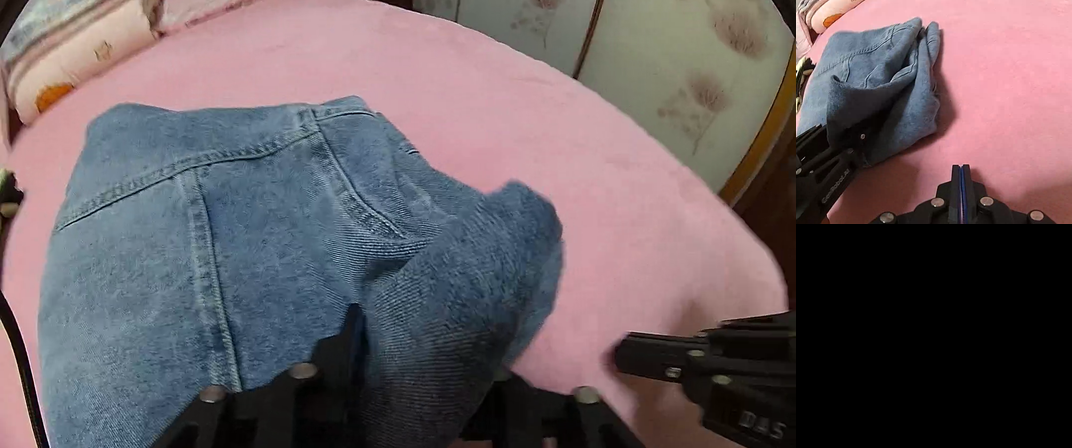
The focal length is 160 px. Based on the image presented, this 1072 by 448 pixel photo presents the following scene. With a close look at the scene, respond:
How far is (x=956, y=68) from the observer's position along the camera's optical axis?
200 mm

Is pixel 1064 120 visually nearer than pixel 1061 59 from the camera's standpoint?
Yes

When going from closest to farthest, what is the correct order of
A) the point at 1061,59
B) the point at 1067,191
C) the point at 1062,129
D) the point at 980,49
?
the point at 1067,191, the point at 1062,129, the point at 1061,59, the point at 980,49

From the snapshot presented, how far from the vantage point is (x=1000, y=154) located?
0.429ft

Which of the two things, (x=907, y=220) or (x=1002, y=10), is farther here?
(x=1002, y=10)

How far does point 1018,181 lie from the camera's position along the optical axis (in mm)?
113

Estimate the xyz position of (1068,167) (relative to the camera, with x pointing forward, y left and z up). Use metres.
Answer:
(0.099, -0.114, -0.046)

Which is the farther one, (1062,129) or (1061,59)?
(1061,59)

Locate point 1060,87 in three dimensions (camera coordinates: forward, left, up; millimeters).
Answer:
(134, -133, 30)

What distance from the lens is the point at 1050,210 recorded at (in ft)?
0.290

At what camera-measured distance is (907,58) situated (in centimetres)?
19.9

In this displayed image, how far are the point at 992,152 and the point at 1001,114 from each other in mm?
39

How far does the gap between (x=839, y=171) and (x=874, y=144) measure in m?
0.068

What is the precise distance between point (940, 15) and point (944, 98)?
226 mm

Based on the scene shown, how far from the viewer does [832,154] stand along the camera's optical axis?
0.364 feet

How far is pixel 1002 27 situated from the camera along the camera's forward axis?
21.4cm

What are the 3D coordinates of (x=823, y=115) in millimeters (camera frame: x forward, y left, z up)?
(229, 189, 0)

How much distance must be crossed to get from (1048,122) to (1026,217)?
102 mm

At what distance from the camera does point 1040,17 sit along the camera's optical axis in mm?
201

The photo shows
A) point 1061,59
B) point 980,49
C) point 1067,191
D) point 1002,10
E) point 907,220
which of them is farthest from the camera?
point 1002,10

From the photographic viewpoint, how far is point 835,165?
3.90 inches

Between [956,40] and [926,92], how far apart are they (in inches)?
5.03

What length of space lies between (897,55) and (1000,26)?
0.535ft
